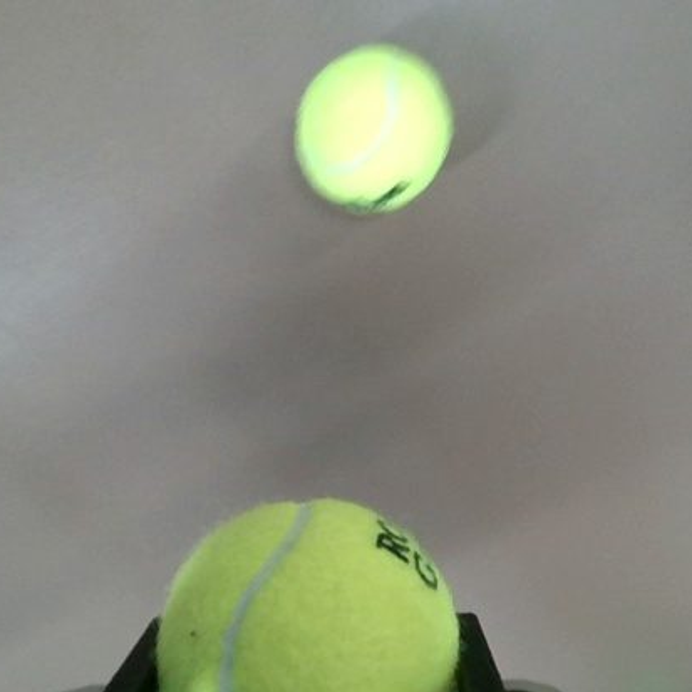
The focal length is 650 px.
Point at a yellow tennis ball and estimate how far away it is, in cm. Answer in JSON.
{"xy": [374, 133], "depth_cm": 26.5}
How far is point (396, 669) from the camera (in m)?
0.117
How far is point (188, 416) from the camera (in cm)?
41.5
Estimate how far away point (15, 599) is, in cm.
52.0
